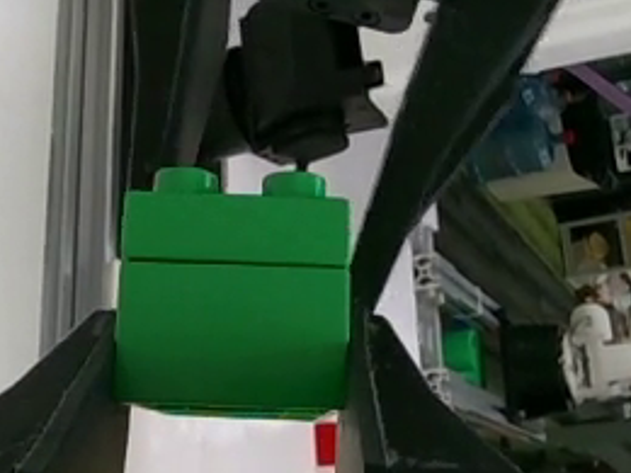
measured depth of the spot at x=115, y=345: 5 in.
nearer item, the spot at x=523, y=18 vs the spot at x=365, y=110: The spot at x=523, y=18.
direct distance the spot at x=42, y=10–the spot at x=365, y=110: 7 in.
spatial distance the spot at x=438, y=258 to the spot at x=469, y=338: 5 in.
